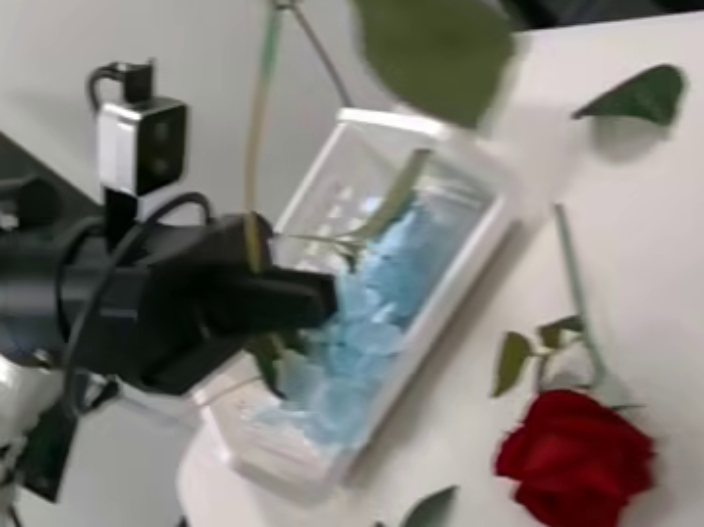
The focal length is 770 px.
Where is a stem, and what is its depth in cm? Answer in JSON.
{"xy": [571, 265], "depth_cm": 62.4}
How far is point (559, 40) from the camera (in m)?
0.800
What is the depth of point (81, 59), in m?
2.281
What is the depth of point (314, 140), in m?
2.486
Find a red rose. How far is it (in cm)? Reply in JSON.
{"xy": [571, 461], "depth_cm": 45.1}
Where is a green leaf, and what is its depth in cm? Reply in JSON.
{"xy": [655, 96], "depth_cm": 61.3}
